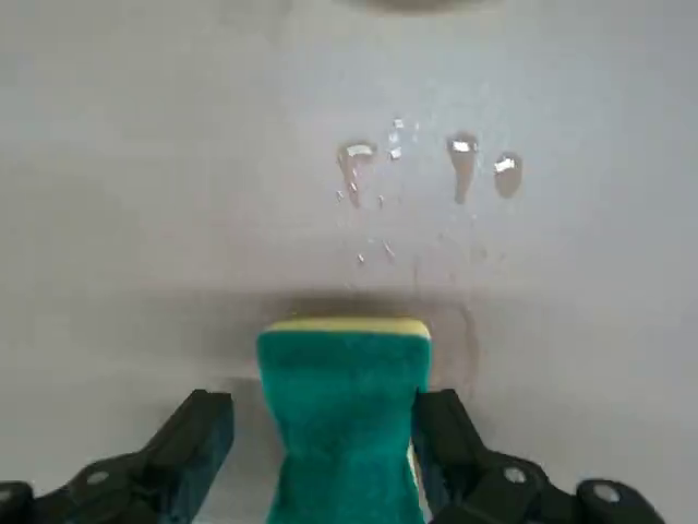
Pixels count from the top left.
In this image, the depth of the table at (600, 239) is roughly 0.176 meters.
The sponge at (344, 377) has a depth from the camera of 0.155 meters.
The distance from the camera to the spot at pixel (577, 109) comes out to 0.172 meters.
From the viewpoint of this photo, the spot at pixel (235, 209) is 0.188 meters away.
From where the picture was taken, the spot at pixel (232, 479) is about 0.201 meters away.
